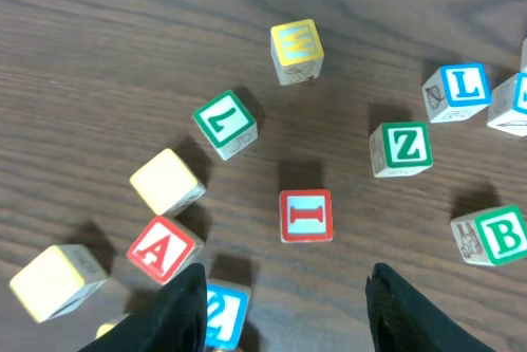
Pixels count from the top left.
<question>Tell me whether the green-framed cube at (224,119) is left or right of the end effector.</question>
<answer>In the photo, the green-framed cube at (224,119) is found to the left of the gripper.</answer>
<question>Need to know: does aligning with the yellow-faced block at (53,284) require a leftward move of the jaws? (yes/no)</question>
<answer>yes</answer>
<question>Along the gripper's pointing direction, would the yellow-faced block at (53,284) lie beyond a 0.17 m advance? (yes/no)</question>
<answer>no</answer>
<question>What up/down adjustment of the end effector, in its own frame, centers it on the yellow-faced block at (53,284)?</question>
<answer>In the wrist camera image, the vertical offset of the yellow-faced block at (53,284) from the gripper's pointing line is 0.073 m down.</answer>
<question>Tell me the horizontal and vertical moves to align the end effector with the yellowish cube at (297,51).</question>
<answer>The in-plane displacement between the gripper axis and the yellowish cube at (297,51) amounts to 0.009 m right and 0.038 m up.</answer>
<question>Hey, is the red-framed cube at (306,219) within 0.066 m of your fingertips right now? (yes/no)</question>
<answer>no</answer>
